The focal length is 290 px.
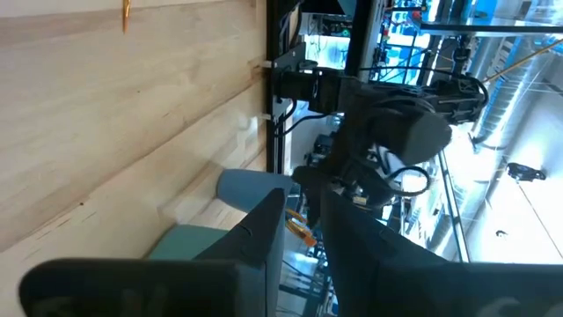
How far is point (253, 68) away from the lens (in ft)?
1.654

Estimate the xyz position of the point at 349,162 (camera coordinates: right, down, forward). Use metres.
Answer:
(0.094, 0.003, 0.381)

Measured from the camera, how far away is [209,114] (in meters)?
0.401

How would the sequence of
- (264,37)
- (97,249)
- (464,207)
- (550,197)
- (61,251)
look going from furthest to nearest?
(464,207)
(550,197)
(264,37)
(97,249)
(61,251)

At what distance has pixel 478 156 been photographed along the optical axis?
4171 millimetres

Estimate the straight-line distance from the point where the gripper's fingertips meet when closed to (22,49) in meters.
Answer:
0.209

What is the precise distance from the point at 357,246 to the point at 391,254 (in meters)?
0.012

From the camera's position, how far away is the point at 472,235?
13.800 feet

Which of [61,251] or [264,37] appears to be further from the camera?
[264,37]

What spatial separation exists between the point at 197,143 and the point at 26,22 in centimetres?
22.3

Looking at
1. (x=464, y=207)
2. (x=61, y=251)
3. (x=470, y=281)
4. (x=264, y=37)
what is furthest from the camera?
(x=464, y=207)

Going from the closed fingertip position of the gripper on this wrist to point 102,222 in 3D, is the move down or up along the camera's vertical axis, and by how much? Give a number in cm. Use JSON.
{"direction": "down", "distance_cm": 4.0}

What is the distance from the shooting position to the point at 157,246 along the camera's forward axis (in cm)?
34.5

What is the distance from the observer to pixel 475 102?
482 millimetres

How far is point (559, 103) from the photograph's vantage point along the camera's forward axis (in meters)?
3.426

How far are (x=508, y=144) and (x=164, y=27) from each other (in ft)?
16.622

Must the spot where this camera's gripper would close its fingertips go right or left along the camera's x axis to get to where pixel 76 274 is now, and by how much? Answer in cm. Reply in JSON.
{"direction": "left", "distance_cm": 3.5}

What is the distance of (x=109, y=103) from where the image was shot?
0.813 feet

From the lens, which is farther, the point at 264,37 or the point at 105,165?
the point at 264,37

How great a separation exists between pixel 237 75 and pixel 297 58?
0.237m

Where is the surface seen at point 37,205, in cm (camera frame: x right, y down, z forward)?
(-17.9, 3.3, 20.8)

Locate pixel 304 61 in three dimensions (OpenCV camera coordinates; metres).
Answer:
(0.062, -0.240, 0.688)

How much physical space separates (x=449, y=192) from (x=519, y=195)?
0.831 meters

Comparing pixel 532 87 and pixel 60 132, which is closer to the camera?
pixel 60 132

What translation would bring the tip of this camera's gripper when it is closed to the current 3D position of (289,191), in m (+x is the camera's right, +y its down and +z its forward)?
(0.005, 0.027, 0.307)

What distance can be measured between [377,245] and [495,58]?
17.499ft

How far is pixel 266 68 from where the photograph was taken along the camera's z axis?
55.8 centimetres
